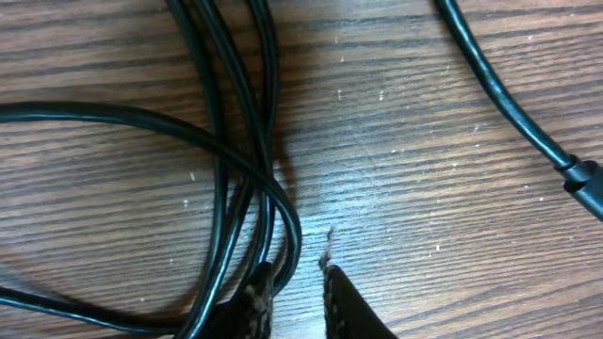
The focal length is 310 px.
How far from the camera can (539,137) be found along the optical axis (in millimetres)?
93

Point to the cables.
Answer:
[95, 112]

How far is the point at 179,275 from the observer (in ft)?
0.39

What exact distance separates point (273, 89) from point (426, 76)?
0.05 metres

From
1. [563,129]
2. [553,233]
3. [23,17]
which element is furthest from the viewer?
[553,233]

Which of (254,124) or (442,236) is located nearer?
(254,124)

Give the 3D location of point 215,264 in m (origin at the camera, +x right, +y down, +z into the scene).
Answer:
(-0.031, 0.034, 0.110)

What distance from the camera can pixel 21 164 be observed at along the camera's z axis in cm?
9.2

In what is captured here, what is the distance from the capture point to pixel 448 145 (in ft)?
0.34

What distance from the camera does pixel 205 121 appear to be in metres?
0.09

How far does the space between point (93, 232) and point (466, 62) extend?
0.13 m

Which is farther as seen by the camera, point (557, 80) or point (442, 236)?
point (442, 236)

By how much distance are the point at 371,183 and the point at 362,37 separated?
0.05m

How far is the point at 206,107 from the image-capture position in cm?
8.9

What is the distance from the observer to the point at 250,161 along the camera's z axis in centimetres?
9.4

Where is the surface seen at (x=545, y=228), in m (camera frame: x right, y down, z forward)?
(0.099, 0.024, 0.124)

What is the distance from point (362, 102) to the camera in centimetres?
9.3

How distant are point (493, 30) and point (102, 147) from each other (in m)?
0.12
